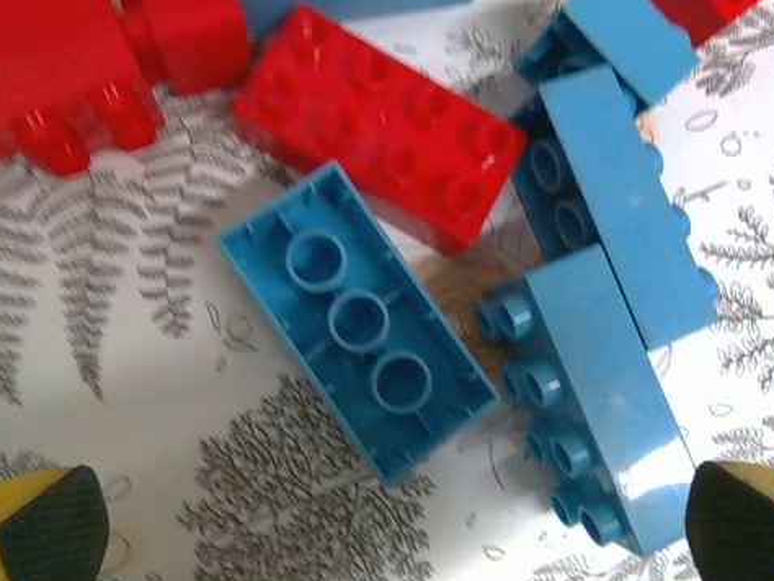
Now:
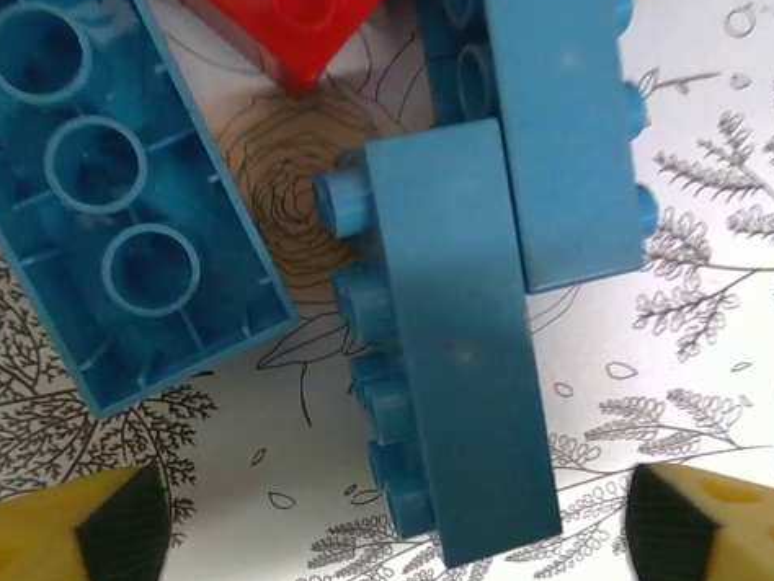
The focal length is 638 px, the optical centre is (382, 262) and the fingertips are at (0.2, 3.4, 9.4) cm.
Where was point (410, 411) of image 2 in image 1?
[592, 447]
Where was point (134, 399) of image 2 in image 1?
[405, 471]
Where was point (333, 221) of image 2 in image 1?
[511, 328]
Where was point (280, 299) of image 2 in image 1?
[486, 386]
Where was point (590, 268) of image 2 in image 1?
[682, 330]
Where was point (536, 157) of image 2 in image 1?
[630, 262]
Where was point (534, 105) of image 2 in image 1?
[620, 230]
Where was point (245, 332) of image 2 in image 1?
[468, 412]
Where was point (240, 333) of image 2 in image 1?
[465, 413]
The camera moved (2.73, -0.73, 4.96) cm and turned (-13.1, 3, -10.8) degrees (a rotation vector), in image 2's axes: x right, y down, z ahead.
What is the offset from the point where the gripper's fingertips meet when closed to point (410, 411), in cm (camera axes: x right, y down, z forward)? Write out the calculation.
Match in image 1: (592, 447)
Lens distortion: small
Without the rotation = (592, 447) rotated by (13.1, -3, 10.8) degrees = (525, 326)
Disparity in x = 525 − 410 = 115 px
Pixels from centre = 525 − 382 = 143 px
Depth = (focal length × move right − pixels from centre × move ahead) / disparity = (638 × 2.73 − 143 × 4.96) / 115 = (1741.74 − 709.28) / 115 = 1032.46 / 115 = 9.0 cm
Right of the camera = (x − centre x) × depth / focal length = (410 − 382) × 9.0 / 638 = 0.4 cm
Down from the camera = (y − centre y) × depth / focal length = (411 − 262) × 9.0 / 638 = 2.1 cm
Offset = (right, down, depth) − fingertips = (0.4, 2.1, 9.0) − (0.2, 3.4, 9.4) = (0.2, -1.3, -0.4) cm
Would the fingertips close on that exact spot? maybe
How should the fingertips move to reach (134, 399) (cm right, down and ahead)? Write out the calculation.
Match in image 1: (405, 471)
Lens distortion: small
Without the rotation = (405, 471) rotated by (13.1, -3, 10.8) degrees = (347, 317)
Disparity in x = 347 − 134 = 213 px
Pixels from centre = 347 − 382 = -35 px
Depth = (focal length × move right − pixels from centre × move ahead) / disparity = (638 × 2.73 − (-35) × 4.96) / 213 = (1741.74 − (-173.6)) / 213 = 1915.34 / 213 = 9.0 cm
Right of the camera = (x − centre x) × depth / focal length = (134 − 382) × 9.0 / 638 = -3.5 cm
Down from the camera = (y − centre y) × depth / focal length = (399 − 262) × 9.0 / 638 = 1.9 cm
Offset = (right, down, depth) − fingertips = (-3.5, 1.9, 9.0) − (0.2, 3.4, 9.4) = (-3.7, -1.5, -0.4) cm
Would the fingertips close on that exact spot? maybe
